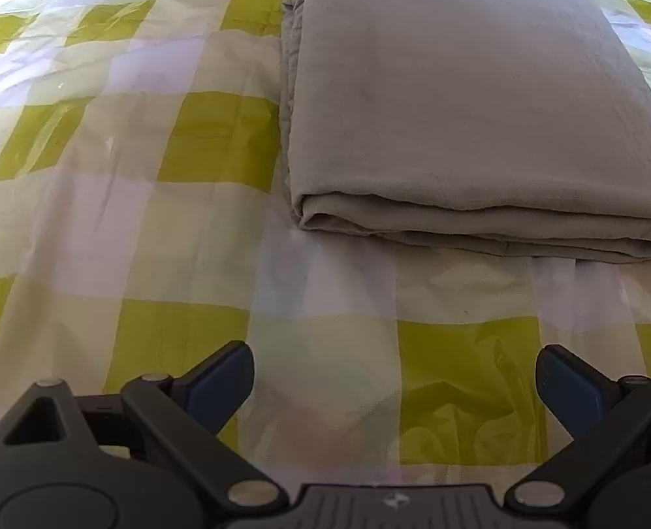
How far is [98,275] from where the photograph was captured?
0.617 feet

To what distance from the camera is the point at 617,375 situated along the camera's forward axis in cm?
16.4

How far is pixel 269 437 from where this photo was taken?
157 millimetres

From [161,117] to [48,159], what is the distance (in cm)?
6.4

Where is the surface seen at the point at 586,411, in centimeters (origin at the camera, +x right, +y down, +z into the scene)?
(6.0, 3.6, 9.9)

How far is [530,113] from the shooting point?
19.5 cm

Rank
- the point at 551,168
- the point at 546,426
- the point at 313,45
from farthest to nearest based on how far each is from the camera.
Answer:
1. the point at 313,45
2. the point at 551,168
3. the point at 546,426

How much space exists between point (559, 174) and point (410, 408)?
107mm

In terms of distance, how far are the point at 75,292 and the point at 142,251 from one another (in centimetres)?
3.4

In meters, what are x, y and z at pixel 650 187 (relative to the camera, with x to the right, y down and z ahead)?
(0.139, -0.032, 0.176)

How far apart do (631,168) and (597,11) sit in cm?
16.3

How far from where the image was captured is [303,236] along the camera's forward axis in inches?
7.85

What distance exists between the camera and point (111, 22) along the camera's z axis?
0.28 meters

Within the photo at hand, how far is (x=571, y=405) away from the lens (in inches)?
4.26

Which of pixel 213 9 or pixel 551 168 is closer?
pixel 551 168

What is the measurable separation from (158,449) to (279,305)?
108mm

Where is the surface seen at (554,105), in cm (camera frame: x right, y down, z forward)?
(10.5, -7.3, 20.0)

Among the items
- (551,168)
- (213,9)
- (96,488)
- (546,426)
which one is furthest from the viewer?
(213,9)

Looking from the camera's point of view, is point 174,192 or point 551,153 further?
point 174,192

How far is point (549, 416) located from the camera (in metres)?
0.16

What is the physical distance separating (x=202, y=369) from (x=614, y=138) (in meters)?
0.20

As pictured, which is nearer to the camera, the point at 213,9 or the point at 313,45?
the point at 313,45

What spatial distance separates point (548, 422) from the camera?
0.16 m
